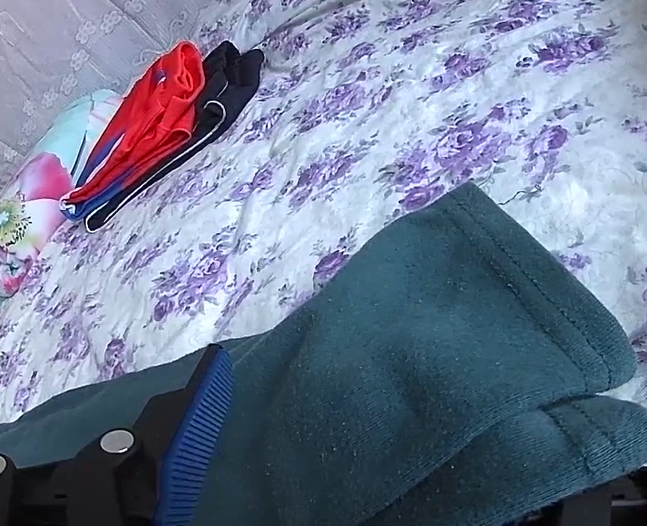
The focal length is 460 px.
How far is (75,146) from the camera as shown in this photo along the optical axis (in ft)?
2.198

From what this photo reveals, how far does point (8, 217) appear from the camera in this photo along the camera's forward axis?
538mm

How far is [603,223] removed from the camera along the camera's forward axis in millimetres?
125

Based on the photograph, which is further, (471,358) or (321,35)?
(321,35)

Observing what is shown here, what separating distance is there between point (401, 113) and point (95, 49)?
0.757m

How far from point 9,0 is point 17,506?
985mm

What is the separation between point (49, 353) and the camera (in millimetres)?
345

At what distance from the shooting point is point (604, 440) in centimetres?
6.7

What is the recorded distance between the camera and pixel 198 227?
30.8cm

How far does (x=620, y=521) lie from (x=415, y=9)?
17.01 inches

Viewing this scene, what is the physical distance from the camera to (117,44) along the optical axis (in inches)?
28.85

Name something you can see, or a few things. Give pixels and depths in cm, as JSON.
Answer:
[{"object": "purple-flowered cover", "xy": [449, 89], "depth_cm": 24.7}, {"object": "folded teal-pink quilt", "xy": [21, 223], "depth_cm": 54.3}, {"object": "hems", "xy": [583, 371], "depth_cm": 8.6}]

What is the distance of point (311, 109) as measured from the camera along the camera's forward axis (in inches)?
13.67

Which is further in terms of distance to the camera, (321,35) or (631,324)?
(321,35)

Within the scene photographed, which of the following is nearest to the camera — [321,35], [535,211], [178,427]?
[178,427]

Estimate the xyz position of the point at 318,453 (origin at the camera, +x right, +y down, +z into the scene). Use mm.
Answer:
(-2, 50, 113)

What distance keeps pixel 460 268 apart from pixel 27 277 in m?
0.595

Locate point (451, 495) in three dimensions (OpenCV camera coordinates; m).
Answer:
(0.025, 0.047, 0.081)
